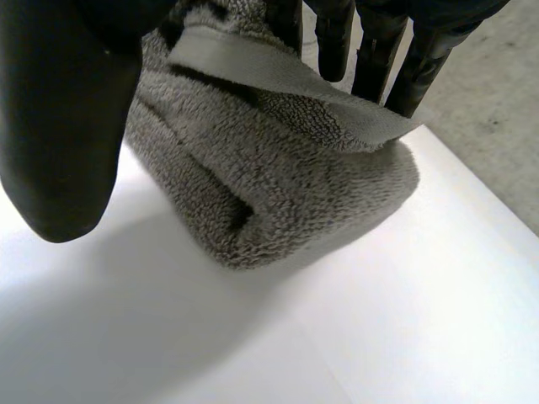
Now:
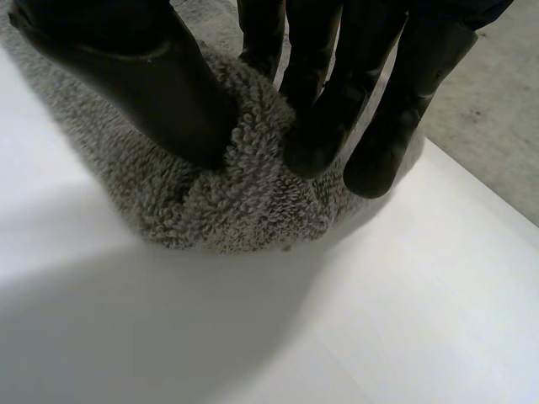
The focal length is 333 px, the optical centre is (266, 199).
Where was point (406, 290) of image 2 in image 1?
[393, 302]
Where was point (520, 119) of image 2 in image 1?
[537, 133]
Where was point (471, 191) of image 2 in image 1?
[477, 201]
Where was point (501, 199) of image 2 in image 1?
[508, 209]
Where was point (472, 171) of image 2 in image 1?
[482, 179]
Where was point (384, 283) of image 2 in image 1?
[374, 294]
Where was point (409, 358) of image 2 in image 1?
[386, 360]
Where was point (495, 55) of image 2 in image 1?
[520, 66]
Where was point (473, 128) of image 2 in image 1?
[489, 137]
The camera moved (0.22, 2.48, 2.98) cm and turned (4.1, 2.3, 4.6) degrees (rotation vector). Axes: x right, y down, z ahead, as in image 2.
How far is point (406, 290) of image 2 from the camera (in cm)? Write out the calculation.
Same point in image 1: (393, 302)
Lens distortion: small
With the camera's turn undone = (393, 302) rotated by (-4.1, -2.3, -4.6) degrees = (390, 317)
Disparity in y = 317 - 290 = 27 px
Pixels from centre = 317 - 199 = 118 px
Depth = (focal length × move down - pixels from centre × move ahead) / disparity = (333 × 2.48 - 118 × 2.98) / 27 = (825.84 - 351.64) / 27 = 474.2 / 27 = 17.6 cm
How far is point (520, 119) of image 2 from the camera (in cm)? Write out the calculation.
Same point in image 1: (537, 133)
Lens distortion: small
With the camera's turn undone = (537, 133) rotated by (-4.1, -2.3, -4.6) degrees = (507, 139)
Disparity in y = 139 - 119 = 20 px
Pixels from centre = 139 - 199 = -60 px
Depth = (focal length × move down - pixels from centre × move ahead) / disparity = (333 × 2.48 - (-60) × 2.98) / 20 = (825.84 - (-178.8)) / 20 = 1004.64 / 20 = 50.2 cm
